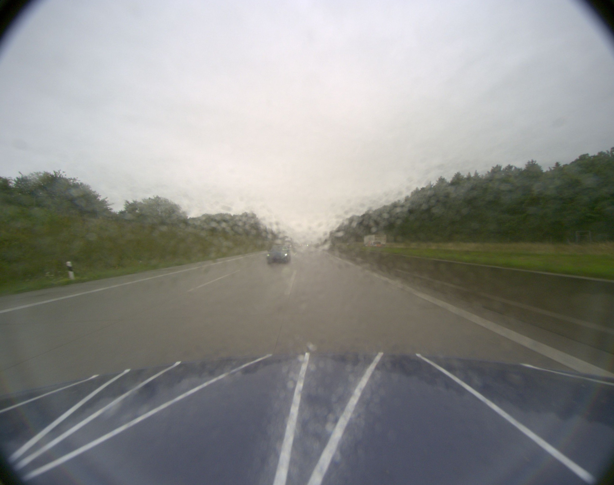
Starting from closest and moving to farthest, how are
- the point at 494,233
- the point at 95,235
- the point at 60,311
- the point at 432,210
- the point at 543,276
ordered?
the point at 543,276 → the point at 60,311 → the point at 95,235 → the point at 494,233 → the point at 432,210

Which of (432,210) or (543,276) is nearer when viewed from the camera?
(543,276)

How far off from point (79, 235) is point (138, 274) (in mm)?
10175

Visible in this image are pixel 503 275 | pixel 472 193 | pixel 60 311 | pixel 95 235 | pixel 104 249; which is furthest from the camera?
pixel 472 193

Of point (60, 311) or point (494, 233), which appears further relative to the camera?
point (494, 233)

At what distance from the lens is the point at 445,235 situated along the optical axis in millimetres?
54718

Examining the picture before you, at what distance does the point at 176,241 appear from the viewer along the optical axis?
101ft

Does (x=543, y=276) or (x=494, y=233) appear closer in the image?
(x=543, y=276)

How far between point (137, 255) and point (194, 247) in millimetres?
11908

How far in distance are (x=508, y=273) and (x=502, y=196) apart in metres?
59.9

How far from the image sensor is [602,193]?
79.3ft

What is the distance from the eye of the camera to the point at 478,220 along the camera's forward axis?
166 ft

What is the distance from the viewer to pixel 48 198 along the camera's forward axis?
24.4 meters

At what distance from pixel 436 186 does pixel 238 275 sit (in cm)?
8555

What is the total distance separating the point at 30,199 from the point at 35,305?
71.7 ft

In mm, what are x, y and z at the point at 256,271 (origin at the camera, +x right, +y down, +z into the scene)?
(-3173, 1637, 13150)

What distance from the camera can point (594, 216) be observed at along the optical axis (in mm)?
23911

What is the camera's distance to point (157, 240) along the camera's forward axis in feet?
85.8

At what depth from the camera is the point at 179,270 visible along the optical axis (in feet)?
50.9

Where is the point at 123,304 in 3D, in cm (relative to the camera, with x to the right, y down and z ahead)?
(-561, 180, 653)

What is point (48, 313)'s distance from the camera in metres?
5.88

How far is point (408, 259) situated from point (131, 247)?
2414cm

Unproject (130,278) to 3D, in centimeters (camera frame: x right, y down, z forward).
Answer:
(-1013, 190, 1230)
